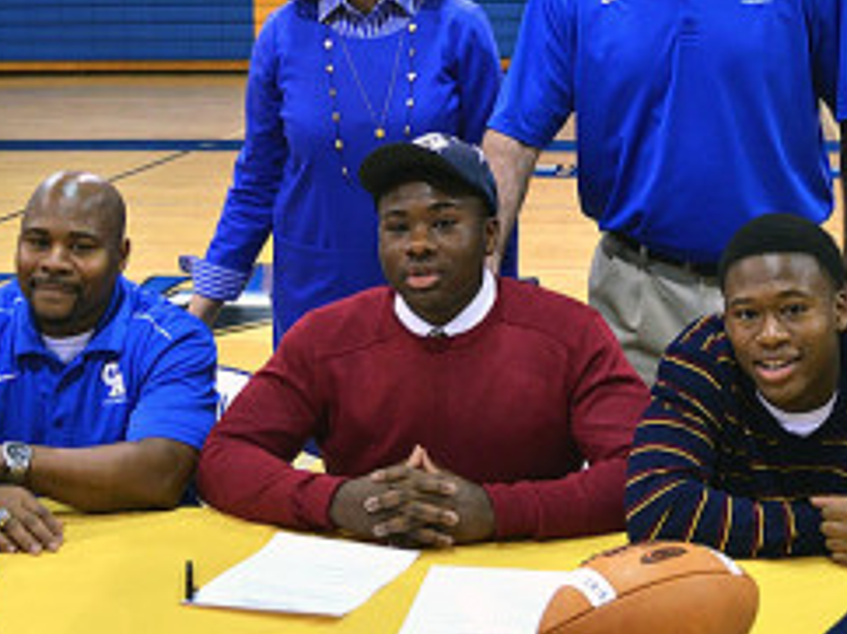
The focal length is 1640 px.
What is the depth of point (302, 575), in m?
2.428
